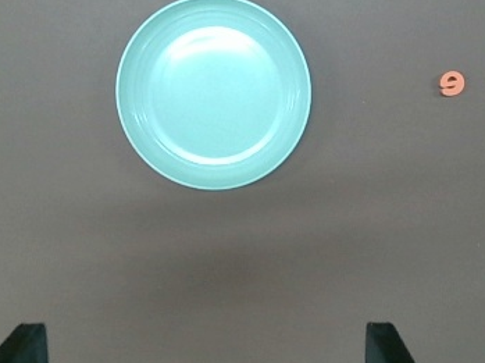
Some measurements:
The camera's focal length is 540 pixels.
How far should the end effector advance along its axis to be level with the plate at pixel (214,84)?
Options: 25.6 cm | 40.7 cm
40.7 cm
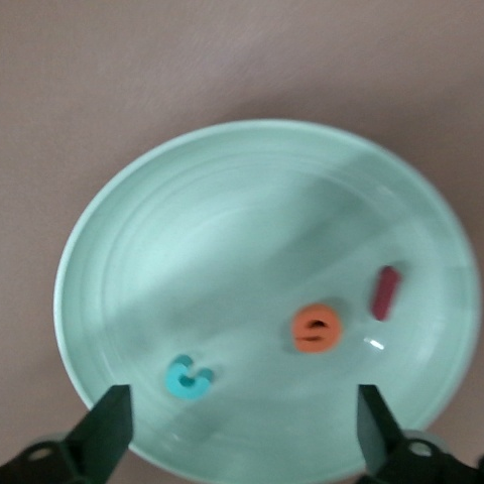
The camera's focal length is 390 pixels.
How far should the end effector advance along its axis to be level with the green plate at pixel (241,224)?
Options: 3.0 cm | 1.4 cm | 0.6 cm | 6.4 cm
3.0 cm
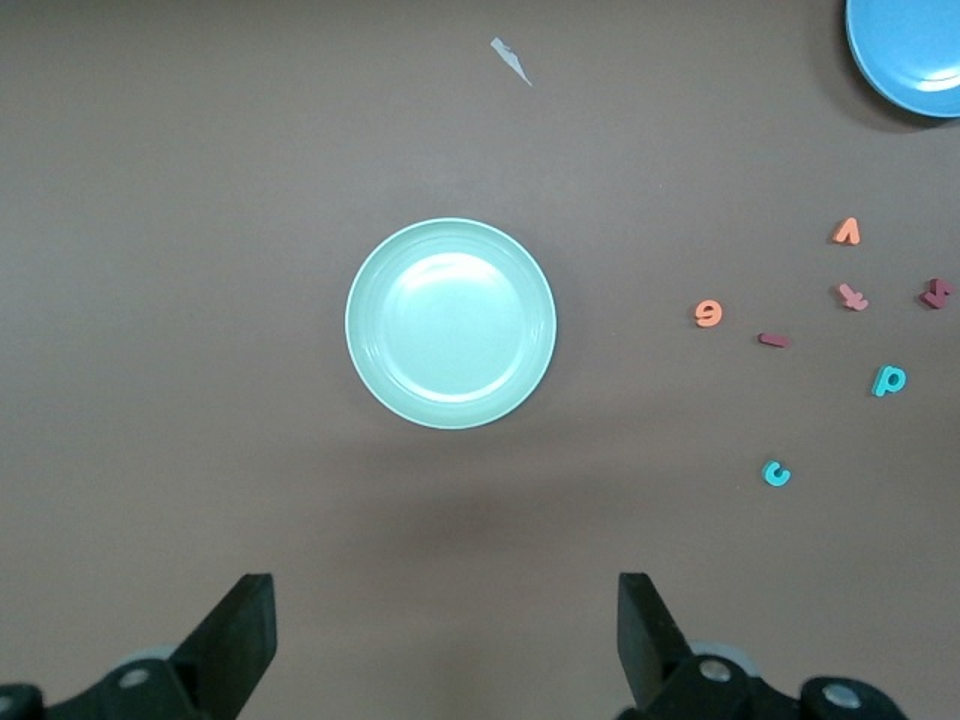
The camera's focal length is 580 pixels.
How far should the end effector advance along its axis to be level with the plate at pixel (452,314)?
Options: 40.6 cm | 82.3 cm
40.6 cm
